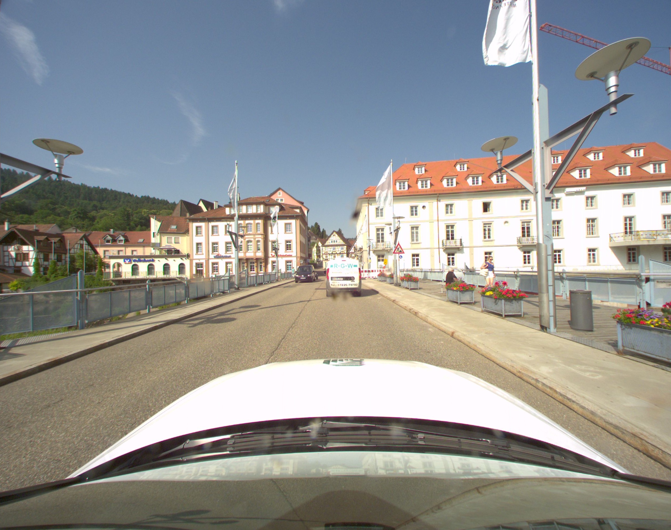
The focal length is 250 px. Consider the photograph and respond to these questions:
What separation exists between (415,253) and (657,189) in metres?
28.2

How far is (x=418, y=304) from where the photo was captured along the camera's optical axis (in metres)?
8.79

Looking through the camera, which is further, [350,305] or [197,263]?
[197,263]

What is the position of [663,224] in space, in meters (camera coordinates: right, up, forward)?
(37.31, 4.46, 29.01)

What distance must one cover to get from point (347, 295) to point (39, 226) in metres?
78.0

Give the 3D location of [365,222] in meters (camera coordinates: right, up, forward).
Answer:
(3.05, 4.75, 29.68)

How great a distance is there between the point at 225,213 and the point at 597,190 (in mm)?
52918

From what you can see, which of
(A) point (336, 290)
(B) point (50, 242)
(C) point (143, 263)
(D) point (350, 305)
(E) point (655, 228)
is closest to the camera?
(D) point (350, 305)

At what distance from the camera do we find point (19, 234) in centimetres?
4532

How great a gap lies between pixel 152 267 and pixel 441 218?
4714 cm

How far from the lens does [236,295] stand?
42.9 ft

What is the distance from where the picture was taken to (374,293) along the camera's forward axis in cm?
1360

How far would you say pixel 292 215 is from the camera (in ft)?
141

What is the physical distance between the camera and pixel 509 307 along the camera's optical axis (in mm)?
6382

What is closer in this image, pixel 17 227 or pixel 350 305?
pixel 350 305

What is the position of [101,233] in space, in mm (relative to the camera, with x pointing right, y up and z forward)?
(-68105, 8502, 71540)

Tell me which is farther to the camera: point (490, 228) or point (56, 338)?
point (490, 228)

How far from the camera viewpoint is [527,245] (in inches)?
1217

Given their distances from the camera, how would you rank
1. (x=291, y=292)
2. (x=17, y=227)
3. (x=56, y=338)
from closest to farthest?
1. (x=56, y=338)
2. (x=291, y=292)
3. (x=17, y=227)

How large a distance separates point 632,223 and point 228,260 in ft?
184

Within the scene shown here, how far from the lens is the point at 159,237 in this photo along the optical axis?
54126mm

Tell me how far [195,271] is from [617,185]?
60811mm

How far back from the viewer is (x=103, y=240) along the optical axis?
223 ft
